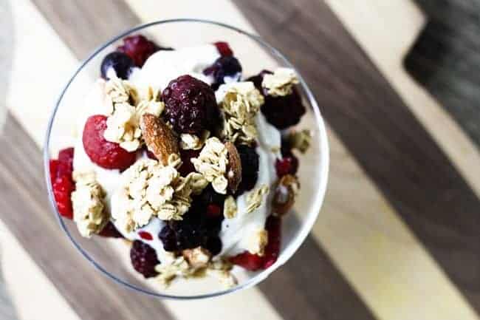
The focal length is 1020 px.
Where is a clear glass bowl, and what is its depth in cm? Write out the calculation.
Pixel: (252, 63)
Opposite edges: (117, 37), (267, 274)
Apparent span = sqrt((267 - 117)^2 + (274 - 37)^2) = 280 px
Actual span ≈ 11.4 cm
Depth = focal length * actual span / apparent span = 1020 * 11.4 / 280 = 41.5 cm
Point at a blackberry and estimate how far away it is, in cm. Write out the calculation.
Pixel: (196, 225)
Opposite edges: (167, 250), (224, 196)
Apparent span = sqrt((224 - 167)^2 + (250 - 196)^2) = 79 px
Actual span ≈ 2.9 cm
Depth = focal length * actual span / apparent span = 1020 * 2.9 / 79 = 37.4 cm
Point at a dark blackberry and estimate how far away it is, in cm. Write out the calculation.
Pixel: (190, 105)
Opposite edges: (172, 80), (210, 130)
Apparent span = sqrt((210 - 172)^2 + (130 - 80)^2) = 63 px
Actual span ≈ 2.2 cm
Depth = focal length * actual span / apparent span = 1020 * 2.2 / 63 = 35.6 cm
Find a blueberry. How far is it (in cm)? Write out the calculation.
Pixel: (223, 69)
Opposite edges: (207, 75), (238, 60)
Apparent span = sqrt((238 - 207)^2 + (75 - 60)^2) = 34 px
Actual span ≈ 1.3 cm
Depth = focal length * actual span / apparent span = 1020 * 1.3 / 34 = 39.0 cm
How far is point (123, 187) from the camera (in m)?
0.369
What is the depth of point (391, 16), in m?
0.446
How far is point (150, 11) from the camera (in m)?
0.437
